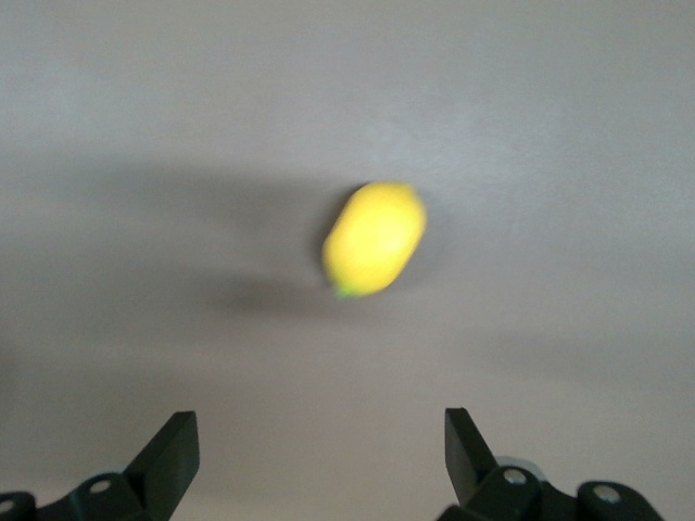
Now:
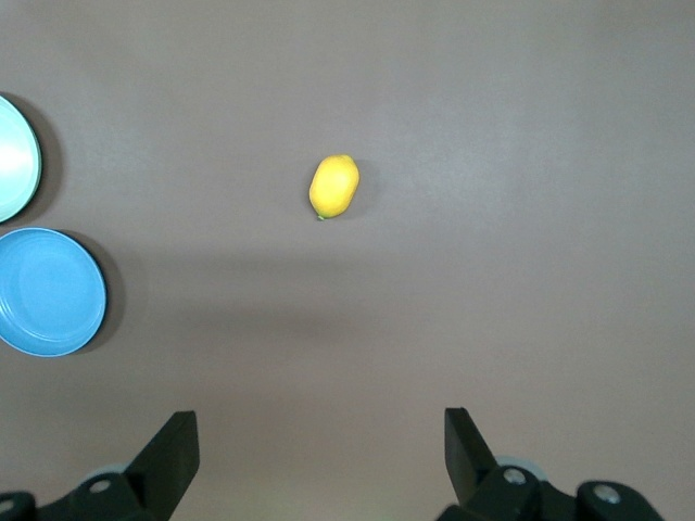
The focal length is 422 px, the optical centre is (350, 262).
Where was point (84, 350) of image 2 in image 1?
out of view
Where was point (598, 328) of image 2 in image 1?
out of view
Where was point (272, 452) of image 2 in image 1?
out of view
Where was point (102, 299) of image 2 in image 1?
out of view
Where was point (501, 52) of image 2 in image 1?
out of view
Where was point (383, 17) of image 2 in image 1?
out of view
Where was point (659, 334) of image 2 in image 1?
out of view
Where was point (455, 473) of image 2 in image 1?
on the gripper
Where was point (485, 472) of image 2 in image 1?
on the gripper
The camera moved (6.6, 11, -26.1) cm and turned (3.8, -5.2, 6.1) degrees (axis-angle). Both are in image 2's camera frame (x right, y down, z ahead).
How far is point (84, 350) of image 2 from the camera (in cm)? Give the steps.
Same point in image 1: out of view, so can't triangulate
Estimated depth: about 65.6 cm
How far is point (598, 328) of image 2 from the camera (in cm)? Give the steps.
Same point in image 1: out of view, so can't triangulate
Estimated depth: about 60.5 cm
